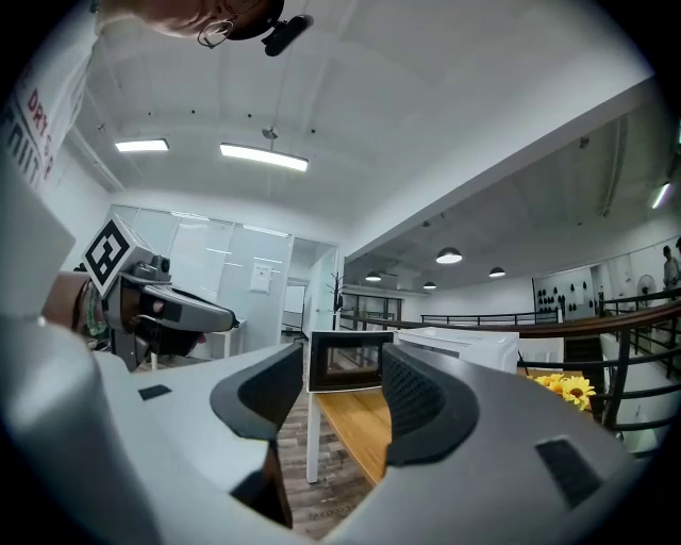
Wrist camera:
farther-by the spot at pixel (317, 191) vs the spot at pixel (206, 281) (m) = 0.93
distance the spot at pixel (280, 268) to the spot at pixel (317, 191) (m) = 1.75
true distance the spot at pixel (205, 201) to the spot at pixel (253, 244) (m) = 1.31
